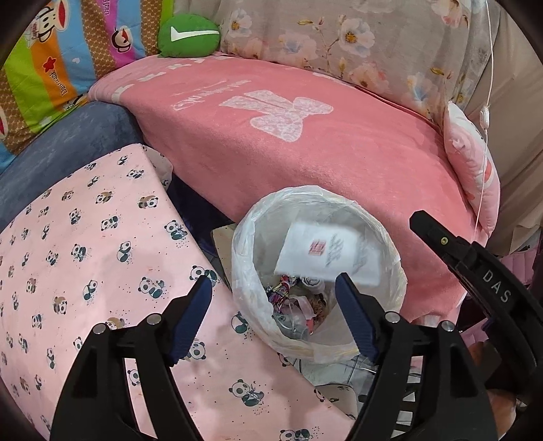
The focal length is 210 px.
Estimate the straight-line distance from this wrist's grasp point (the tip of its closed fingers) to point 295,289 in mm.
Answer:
320

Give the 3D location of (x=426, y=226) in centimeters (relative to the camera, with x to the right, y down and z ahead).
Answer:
(11.3, 0.5, 12.2)

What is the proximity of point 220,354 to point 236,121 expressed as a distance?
396mm

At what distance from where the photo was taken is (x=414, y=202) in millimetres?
337

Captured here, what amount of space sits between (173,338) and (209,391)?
0.549ft

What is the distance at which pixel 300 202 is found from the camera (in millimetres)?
337

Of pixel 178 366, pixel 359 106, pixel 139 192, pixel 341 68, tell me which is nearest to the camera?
pixel 178 366

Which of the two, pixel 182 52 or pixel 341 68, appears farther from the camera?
pixel 182 52

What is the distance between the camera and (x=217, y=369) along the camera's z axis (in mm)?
178

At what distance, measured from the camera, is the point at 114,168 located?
0.33m

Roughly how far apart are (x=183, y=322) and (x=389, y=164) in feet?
1.52

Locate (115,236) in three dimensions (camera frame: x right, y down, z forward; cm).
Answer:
(-23.3, 2.4, 24.8)

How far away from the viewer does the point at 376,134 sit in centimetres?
46.6

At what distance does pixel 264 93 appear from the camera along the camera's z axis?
508mm

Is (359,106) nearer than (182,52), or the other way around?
(359,106)

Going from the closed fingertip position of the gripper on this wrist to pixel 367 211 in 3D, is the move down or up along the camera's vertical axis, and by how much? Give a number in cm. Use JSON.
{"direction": "up", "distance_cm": 4.9}

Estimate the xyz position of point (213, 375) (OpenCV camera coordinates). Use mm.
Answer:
(-63, 167, 173)

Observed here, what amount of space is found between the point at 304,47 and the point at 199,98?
2.036 feet

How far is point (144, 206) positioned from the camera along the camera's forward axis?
0.29 m

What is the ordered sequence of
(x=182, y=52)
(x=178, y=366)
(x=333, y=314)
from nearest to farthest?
(x=178, y=366) < (x=333, y=314) < (x=182, y=52)

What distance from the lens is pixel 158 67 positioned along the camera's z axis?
638mm

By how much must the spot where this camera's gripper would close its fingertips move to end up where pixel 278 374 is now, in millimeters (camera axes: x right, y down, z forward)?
(7, 135, 54)

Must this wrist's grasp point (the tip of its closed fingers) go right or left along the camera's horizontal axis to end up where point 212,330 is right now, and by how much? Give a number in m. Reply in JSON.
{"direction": "left", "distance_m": 0.066}

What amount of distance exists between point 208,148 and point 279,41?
766mm

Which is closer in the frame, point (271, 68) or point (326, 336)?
point (326, 336)

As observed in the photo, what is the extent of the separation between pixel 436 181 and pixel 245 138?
0.46 meters

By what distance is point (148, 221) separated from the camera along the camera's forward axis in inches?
10.80
